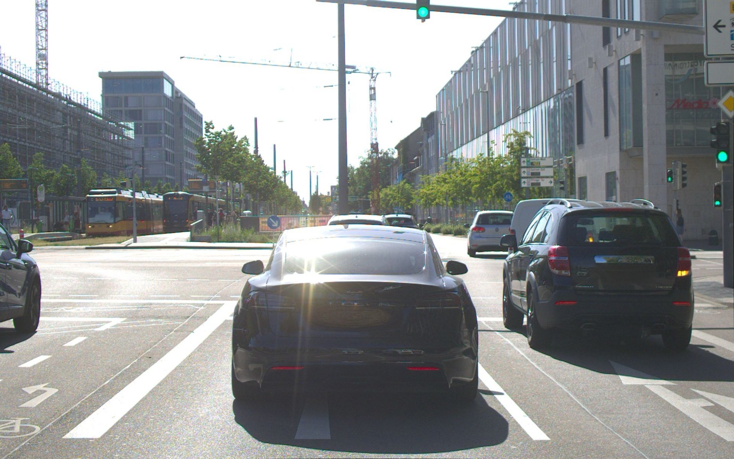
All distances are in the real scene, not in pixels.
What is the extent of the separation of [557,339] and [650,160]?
2079 inches

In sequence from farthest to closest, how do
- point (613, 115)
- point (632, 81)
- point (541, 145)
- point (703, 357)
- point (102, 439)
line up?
1. point (541, 145)
2. point (613, 115)
3. point (632, 81)
4. point (703, 357)
5. point (102, 439)

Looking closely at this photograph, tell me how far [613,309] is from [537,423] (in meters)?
4.43

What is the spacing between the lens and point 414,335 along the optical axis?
9665mm

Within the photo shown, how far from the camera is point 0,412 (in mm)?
9943

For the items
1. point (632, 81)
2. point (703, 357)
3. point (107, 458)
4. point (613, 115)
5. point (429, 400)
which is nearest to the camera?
point (107, 458)

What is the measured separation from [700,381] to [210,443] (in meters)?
5.44

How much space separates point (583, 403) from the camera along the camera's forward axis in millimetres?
10929

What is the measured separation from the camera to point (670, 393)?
11.5 metres

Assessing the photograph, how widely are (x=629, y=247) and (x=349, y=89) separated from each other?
4758 cm

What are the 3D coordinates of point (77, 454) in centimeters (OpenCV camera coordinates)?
(-185, 146, 841)

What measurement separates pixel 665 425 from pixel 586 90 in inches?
2708

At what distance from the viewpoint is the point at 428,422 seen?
987cm

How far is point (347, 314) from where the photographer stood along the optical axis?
9507mm

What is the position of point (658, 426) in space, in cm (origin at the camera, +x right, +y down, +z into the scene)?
(218, 148, 972)

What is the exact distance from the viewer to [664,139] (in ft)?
197

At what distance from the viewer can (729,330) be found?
17.6 meters

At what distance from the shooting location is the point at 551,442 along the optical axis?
899 centimetres

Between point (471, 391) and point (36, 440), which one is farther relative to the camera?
point (471, 391)

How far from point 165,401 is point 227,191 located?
56.3 metres

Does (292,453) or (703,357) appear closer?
(292,453)

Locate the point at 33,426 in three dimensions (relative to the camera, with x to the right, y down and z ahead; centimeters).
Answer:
(-237, 144, 939)

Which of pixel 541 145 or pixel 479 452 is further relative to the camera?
pixel 541 145
